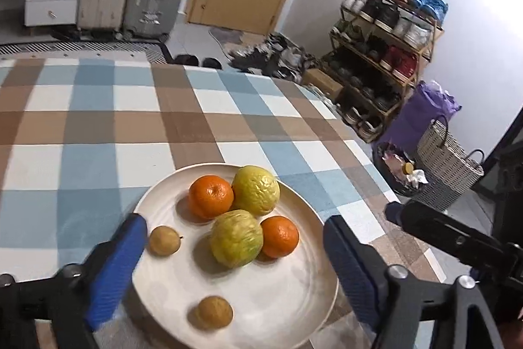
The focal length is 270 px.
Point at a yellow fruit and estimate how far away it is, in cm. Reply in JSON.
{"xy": [255, 187], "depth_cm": 24.8}
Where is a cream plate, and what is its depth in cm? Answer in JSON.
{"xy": [281, 300], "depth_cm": 21.3}
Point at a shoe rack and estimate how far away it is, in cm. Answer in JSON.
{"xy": [425, 55], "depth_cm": 123.7}
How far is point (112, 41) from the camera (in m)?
1.444
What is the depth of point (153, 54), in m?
1.463
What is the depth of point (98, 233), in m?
0.205
